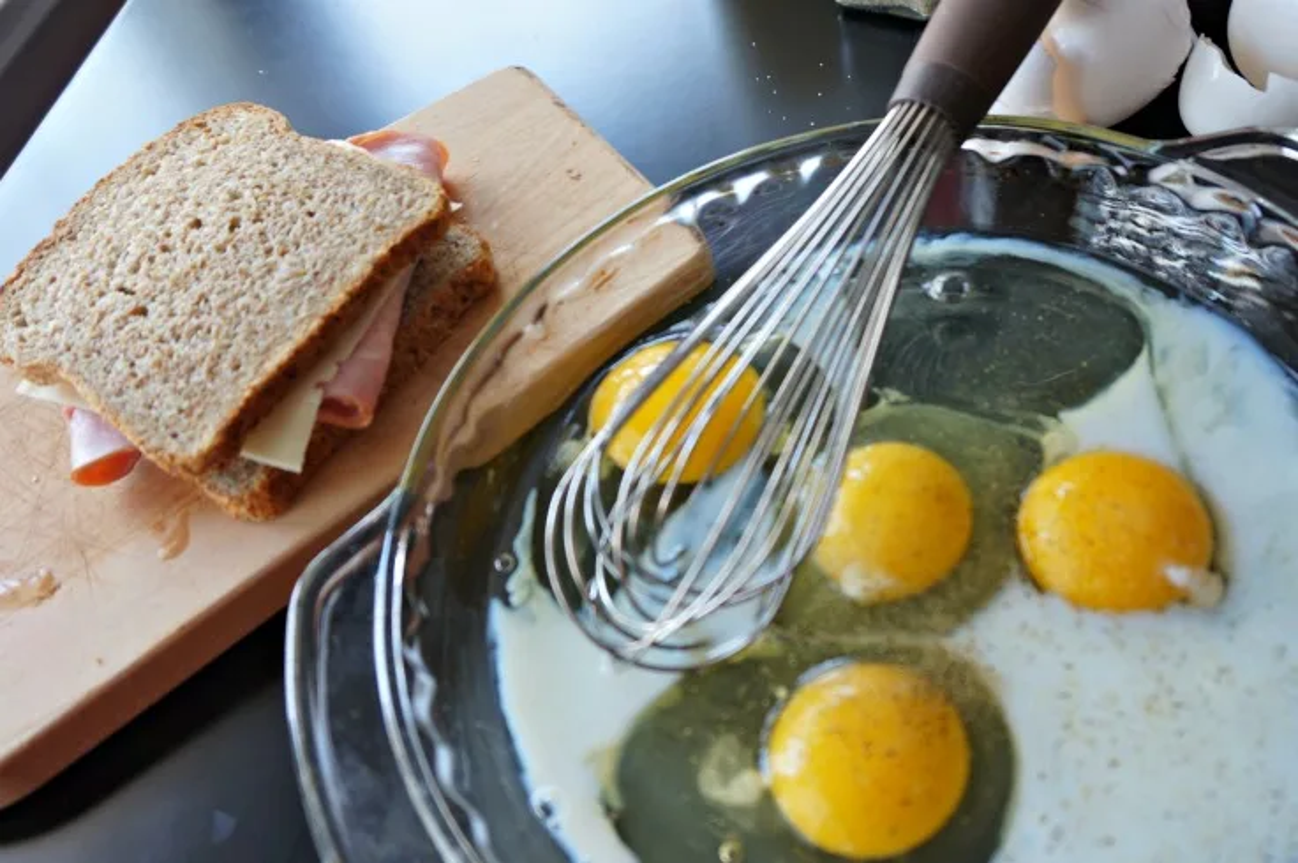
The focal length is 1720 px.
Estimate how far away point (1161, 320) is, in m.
0.401
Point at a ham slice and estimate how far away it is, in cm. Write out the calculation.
Position in the image: (339, 390)
Endpoints: (78, 482), (445, 168)
Size in pixels = sqrt((445 - 78)**2 + (482 - 168)**2) = 483 px
Physical size ~ 12.1 cm
Distance from the camera = focal length * physical size / size in pixels = 1720 * 12.1 / 483 = 43.1 cm
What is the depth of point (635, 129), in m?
0.501
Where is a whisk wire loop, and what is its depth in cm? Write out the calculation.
Position in the image: (794, 405)
Endpoints: (609, 648), (932, 113)
Size in pixels = sqrt((932 - 609)**2 + (648 - 113)**2) = 625 px
Physical size ~ 13.4 cm
Distance from the camera = focal length * physical size / size in pixels = 1720 * 13.4 / 625 = 36.9 cm
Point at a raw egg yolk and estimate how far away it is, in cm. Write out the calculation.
Position in the image: (1117, 533)
Endpoints: (1020, 507), (1210, 560)
Size in pixels = sqrt((1210 - 1020)**2 + (560 - 507)**2) = 197 px
Physical size ~ 4.2 cm
Distance from the camera = focal length * physical size / size in pixels = 1720 * 4.2 / 197 = 36.7 cm
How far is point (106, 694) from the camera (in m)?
0.398
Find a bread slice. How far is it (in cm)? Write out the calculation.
Position in the image: (411, 348)
Endpoints: (235, 514), (489, 249)
Size in pixels = sqrt((489 - 235)**2 + (514 - 249)**2) = 367 px
Physical size ~ 9.5 cm
Distance from the camera = focal length * physical size / size in pixels = 1720 * 9.5 / 367 = 44.5 cm
